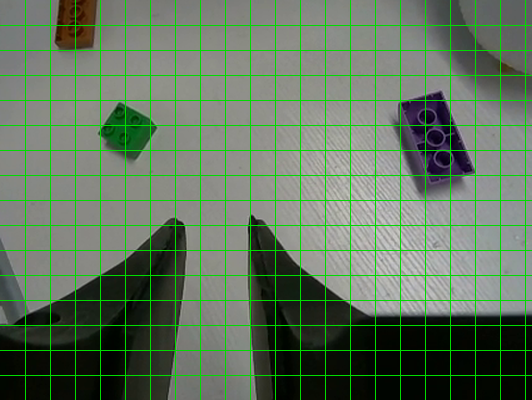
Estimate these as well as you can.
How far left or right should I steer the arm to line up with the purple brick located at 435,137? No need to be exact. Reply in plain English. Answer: Compared with the fingertips, the purple brick located at 435,137 sits off to the side by 15 cm right.
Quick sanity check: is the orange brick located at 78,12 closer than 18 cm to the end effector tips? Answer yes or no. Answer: No.
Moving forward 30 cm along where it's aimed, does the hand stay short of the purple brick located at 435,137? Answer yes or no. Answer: No.
